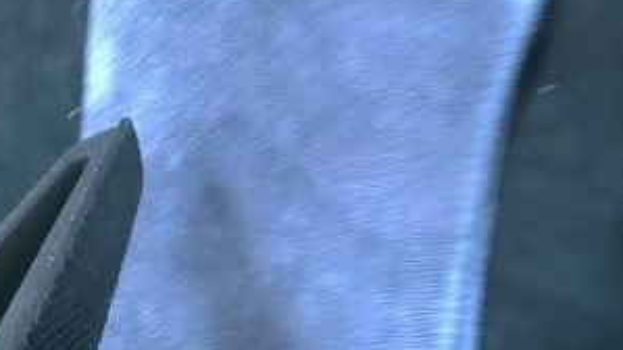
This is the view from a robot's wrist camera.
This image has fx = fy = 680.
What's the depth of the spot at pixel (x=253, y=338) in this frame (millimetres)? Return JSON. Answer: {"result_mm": 159}
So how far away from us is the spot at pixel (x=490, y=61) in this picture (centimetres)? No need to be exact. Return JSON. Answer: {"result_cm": 14}
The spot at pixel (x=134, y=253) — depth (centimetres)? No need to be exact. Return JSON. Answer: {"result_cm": 16}
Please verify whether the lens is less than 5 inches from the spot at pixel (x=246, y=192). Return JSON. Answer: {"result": false}
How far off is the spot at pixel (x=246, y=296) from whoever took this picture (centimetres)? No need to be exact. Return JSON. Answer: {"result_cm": 16}
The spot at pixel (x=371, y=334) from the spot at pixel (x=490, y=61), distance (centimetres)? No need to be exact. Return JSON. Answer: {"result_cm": 7}
